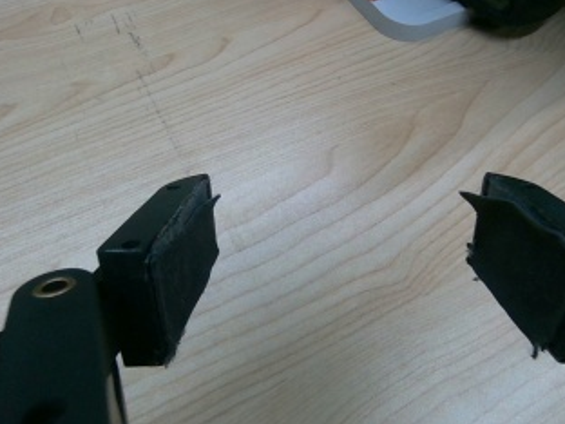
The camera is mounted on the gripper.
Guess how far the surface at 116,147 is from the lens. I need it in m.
0.195 meters
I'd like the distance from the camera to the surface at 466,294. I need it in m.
0.164 meters
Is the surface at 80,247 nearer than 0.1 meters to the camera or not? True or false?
false
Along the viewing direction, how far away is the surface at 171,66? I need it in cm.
22.1 centimeters
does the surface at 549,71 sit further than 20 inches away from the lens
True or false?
false
